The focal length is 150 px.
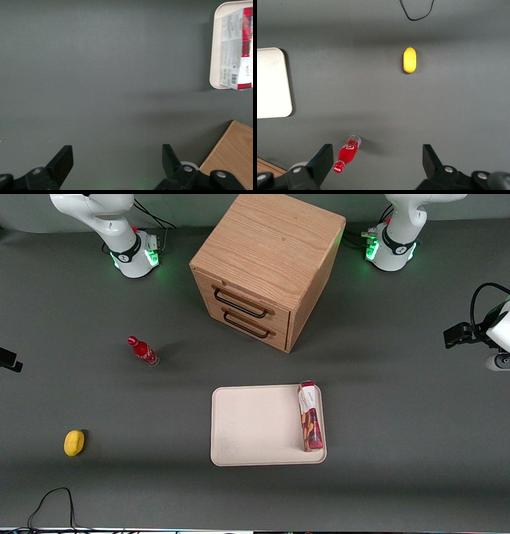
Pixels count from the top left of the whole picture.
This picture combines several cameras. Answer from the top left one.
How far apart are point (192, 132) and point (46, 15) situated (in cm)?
64.8

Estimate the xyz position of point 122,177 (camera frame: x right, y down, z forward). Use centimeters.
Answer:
(-2.2, 33.4, 63.7)

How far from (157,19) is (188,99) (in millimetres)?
290

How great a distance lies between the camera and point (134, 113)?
1.850ft

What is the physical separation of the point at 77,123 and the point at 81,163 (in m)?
0.18

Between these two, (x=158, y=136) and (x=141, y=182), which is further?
(x=141, y=182)

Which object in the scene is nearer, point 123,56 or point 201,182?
point 201,182

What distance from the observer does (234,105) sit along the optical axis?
0.54 m

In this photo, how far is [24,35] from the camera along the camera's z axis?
50.9 cm

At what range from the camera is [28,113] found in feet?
1.91

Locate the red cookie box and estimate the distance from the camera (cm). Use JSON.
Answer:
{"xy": [237, 47], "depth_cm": 42.2}

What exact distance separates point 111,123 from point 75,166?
250 mm

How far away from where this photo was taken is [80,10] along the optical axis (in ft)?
1.59

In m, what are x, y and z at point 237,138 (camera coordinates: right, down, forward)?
(0.364, 0.136, 0.504)

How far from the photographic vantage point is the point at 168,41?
0.50 meters

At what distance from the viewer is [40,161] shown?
2.081ft

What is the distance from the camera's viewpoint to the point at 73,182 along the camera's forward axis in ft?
2.15

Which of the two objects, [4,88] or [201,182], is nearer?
[201,182]
